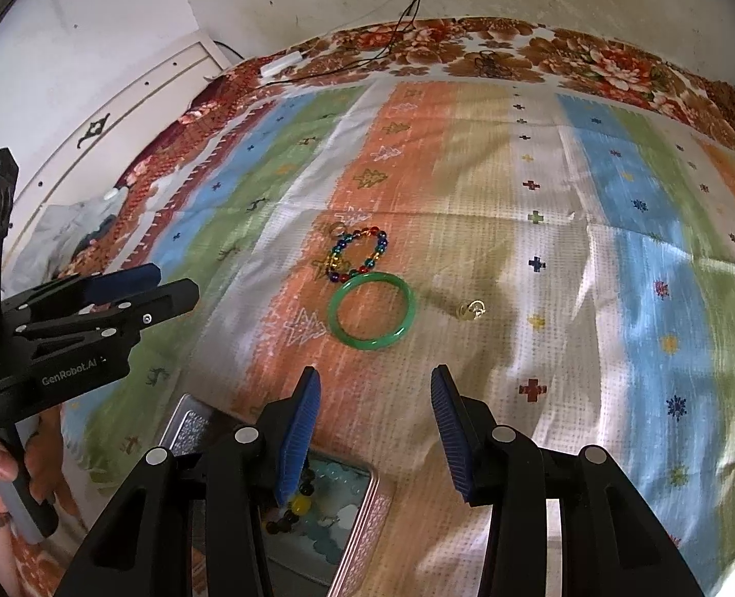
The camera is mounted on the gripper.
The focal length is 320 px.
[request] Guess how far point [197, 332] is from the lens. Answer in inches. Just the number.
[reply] 11.3
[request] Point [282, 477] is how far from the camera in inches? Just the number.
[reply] 2.7
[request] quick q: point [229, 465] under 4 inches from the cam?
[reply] yep
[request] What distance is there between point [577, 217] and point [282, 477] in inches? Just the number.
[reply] 13.0
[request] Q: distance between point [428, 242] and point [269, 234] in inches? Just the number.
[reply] 7.1
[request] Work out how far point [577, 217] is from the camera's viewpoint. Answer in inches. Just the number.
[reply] 10.3
